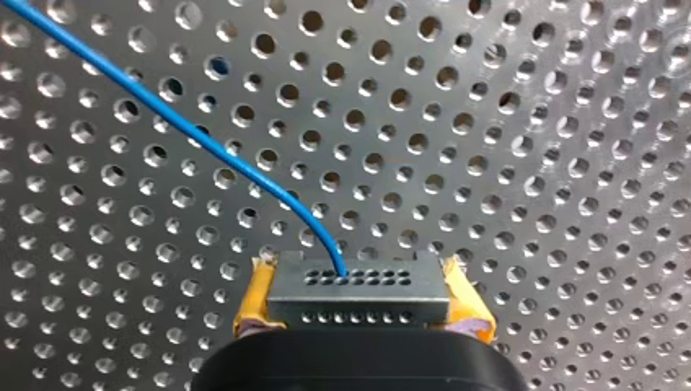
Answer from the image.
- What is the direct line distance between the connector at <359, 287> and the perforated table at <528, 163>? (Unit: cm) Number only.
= 13.3
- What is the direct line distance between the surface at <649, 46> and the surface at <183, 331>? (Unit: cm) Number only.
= 24.0
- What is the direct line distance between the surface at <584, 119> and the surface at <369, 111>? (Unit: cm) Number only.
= 9.1
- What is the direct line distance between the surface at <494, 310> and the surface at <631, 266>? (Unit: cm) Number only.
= 6.8
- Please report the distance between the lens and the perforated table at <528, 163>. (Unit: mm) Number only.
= 213
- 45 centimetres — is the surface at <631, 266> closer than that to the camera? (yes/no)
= yes
